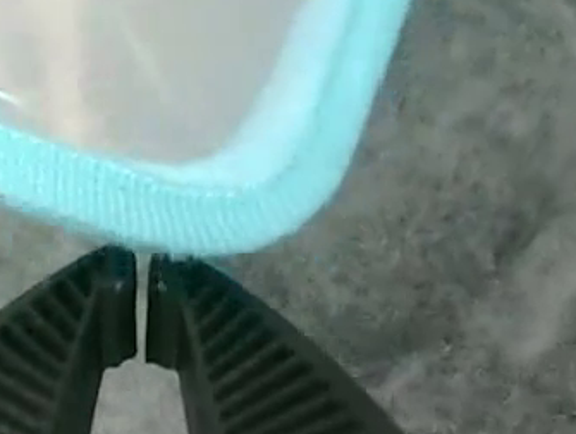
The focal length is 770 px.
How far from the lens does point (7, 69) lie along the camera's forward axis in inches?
5.92

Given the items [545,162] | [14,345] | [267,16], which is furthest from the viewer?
[545,162]

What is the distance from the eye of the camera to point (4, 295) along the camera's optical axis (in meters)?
0.16

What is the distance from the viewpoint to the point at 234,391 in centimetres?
9.9

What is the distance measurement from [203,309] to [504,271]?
0.09m

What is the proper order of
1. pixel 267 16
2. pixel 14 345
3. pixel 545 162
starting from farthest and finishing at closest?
pixel 545 162
pixel 267 16
pixel 14 345

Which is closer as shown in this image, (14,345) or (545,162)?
(14,345)

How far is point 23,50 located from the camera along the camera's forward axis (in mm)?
151

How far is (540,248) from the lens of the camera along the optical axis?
7.32 inches

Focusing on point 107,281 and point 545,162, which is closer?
point 107,281

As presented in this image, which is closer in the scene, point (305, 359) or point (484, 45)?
point (305, 359)

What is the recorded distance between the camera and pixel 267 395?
0.10 m

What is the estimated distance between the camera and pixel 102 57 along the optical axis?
0.15 meters

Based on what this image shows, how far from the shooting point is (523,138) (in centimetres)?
18.3

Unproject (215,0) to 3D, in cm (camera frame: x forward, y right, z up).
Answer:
(16.2, -1.5, 4.6)

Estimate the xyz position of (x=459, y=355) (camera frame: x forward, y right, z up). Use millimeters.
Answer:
(184, 38, -31)

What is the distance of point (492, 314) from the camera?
0.18 metres

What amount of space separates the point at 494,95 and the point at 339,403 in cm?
10.6

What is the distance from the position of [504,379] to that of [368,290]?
0.123 feet

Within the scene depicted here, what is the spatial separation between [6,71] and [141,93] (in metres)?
0.03

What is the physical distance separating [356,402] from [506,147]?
10.3 cm

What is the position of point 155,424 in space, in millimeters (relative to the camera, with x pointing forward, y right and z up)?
(169, -29, -44)
